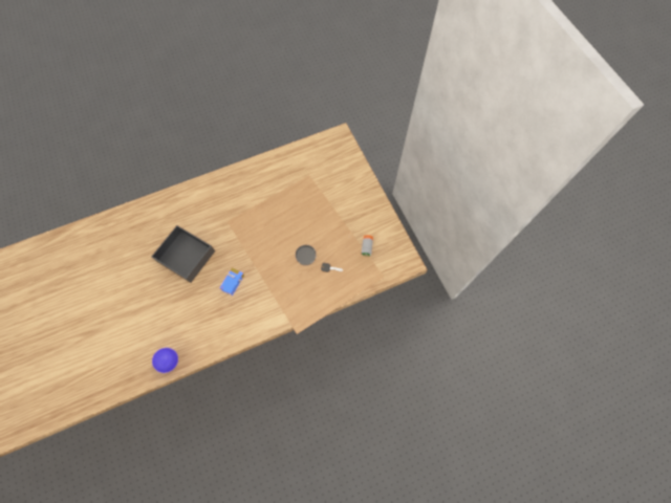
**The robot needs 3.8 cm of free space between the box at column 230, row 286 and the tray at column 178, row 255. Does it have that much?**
yes

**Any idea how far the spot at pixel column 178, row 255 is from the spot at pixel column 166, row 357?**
27.3 cm

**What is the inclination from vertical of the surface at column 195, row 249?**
90 deg

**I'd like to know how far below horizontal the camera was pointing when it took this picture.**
68 deg

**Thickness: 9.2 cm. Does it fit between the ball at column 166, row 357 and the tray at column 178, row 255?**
yes

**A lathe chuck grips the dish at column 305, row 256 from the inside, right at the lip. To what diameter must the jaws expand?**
5.2 cm

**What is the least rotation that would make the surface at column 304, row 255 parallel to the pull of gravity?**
88 deg

